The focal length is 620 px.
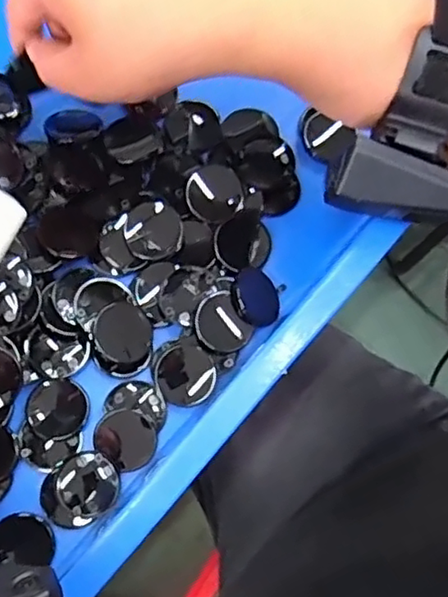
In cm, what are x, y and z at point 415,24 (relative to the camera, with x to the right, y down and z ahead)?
(8.5, -12.3, 30.1)

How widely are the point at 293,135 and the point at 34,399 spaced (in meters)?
0.245

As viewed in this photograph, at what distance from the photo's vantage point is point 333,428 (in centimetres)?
49.1

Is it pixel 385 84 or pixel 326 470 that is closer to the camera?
pixel 385 84

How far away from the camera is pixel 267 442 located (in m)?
0.509

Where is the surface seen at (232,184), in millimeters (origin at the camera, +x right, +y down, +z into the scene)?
(5, -73, 413)

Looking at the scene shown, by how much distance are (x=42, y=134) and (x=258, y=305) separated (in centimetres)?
18.0

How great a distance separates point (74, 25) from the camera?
0.306 meters

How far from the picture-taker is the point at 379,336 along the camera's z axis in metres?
1.242

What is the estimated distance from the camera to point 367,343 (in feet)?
4.076

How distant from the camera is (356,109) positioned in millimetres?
324

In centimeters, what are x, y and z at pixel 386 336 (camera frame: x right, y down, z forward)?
(31.4, 7.7, 124.3)

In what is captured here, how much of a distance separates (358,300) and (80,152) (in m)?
0.908

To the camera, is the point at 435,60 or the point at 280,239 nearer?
the point at 435,60

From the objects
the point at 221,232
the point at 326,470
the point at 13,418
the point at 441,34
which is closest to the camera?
the point at 441,34

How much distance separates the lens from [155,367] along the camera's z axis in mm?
384

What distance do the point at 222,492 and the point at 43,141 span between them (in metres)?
0.319

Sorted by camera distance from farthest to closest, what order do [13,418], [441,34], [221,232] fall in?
1. [221,232]
2. [13,418]
3. [441,34]

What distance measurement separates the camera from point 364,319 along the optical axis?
4.075 feet

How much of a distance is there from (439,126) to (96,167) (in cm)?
21.1

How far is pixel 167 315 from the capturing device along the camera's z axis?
38.6 cm

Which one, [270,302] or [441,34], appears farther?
[270,302]

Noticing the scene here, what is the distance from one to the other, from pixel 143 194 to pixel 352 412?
240 mm
